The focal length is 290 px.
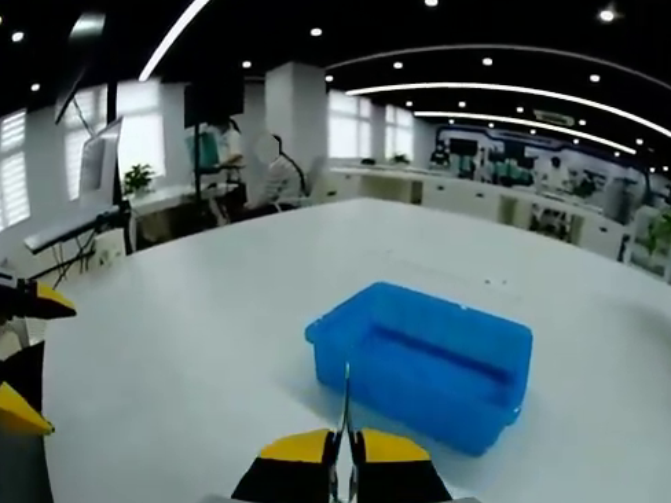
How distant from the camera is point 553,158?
4061 millimetres

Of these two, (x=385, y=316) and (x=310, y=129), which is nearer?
(x=385, y=316)

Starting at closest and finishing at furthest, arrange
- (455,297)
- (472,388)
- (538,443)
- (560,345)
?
1. (538,443)
2. (472,388)
3. (560,345)
4. (455,297)

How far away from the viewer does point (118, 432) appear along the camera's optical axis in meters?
0.154

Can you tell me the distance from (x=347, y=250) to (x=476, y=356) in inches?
14.02

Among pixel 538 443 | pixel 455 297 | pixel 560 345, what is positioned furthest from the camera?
pixel 455 297

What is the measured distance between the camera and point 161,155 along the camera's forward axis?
12.583 feet

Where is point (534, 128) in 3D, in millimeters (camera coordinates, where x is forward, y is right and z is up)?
(4183, 3663, 2471)

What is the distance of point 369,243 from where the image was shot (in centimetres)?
61.0

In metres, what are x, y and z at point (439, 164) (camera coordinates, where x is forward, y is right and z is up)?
(5.503, 2.089, 1.833)

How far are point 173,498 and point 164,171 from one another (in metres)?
4.861

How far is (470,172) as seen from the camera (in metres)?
5.105

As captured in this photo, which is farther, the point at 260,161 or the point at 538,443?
the point at 260,161

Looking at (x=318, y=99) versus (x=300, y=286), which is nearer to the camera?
(x=300, y=286)

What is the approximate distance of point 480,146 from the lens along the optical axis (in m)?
4.875

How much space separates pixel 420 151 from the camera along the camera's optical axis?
18.255 feet

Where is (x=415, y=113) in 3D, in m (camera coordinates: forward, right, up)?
(5.430, 1.633, 2.933)

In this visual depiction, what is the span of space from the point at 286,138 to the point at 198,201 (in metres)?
2.741

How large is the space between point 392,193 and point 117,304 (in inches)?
146.75

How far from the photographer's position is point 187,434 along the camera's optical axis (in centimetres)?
16.8

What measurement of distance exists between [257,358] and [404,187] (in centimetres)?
399.5

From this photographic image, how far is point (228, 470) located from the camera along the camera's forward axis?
144 mm

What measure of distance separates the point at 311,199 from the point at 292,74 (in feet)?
8.463
